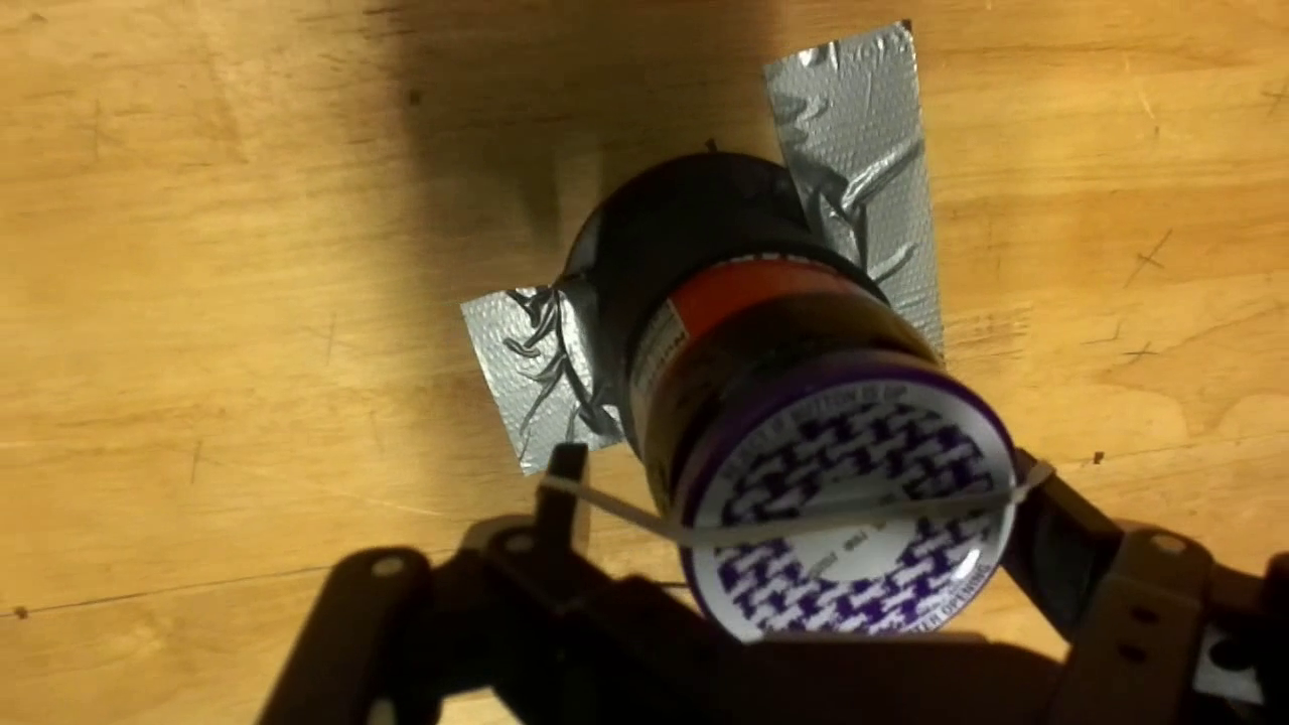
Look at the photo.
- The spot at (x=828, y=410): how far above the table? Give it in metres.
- It's 0.127 m up.
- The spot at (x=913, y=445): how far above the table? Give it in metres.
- It's 0.127 m up.
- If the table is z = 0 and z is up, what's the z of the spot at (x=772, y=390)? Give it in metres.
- It's 0.123 m up.
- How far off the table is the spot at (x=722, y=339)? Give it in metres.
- Its height is 0.098 m.
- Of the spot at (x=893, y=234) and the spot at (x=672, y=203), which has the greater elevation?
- The spot at (x=672, y=203) is higher.
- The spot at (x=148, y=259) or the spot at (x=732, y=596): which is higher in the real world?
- It's the spot at (x=732, y=596).
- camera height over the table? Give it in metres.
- The camera is at 0.243 m.
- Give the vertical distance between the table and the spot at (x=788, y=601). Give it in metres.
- Its height is 0.128 m.
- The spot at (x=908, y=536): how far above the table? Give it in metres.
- Its height is 0.128 m.
